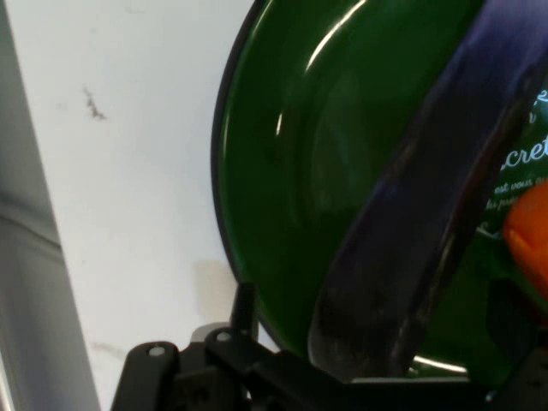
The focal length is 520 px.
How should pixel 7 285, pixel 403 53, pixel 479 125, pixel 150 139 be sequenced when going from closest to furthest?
pixel 479 125 < pixel 403 53 < pixel 150 139 < pixel 7 285

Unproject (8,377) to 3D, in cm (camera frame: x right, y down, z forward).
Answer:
(-19.9, 12.9, 39.1)

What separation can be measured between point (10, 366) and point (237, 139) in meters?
0.301

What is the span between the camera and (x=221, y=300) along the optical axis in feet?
0.847

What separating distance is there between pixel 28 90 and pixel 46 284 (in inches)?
13.32

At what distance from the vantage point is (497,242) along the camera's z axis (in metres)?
0.218

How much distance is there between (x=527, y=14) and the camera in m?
0.174

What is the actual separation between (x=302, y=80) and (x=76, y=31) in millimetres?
119

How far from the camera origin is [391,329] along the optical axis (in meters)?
0.187

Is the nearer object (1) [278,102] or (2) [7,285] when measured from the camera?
(1) [278,102]

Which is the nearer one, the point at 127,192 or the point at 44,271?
the point at 127,192

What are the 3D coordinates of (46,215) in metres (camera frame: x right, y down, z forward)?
(-0.244, 0.011, 0.559)

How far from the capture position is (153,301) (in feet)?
0.882

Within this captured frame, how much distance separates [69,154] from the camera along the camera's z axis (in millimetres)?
269

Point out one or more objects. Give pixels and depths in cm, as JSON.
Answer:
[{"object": "eggplant", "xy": [411, 231], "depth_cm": 18.5}, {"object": "green plate", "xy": [282, 170], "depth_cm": 22.9}]

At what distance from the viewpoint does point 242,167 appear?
226 millimetres

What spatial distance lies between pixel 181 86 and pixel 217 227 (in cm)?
6.9

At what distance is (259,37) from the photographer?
20.9 cm
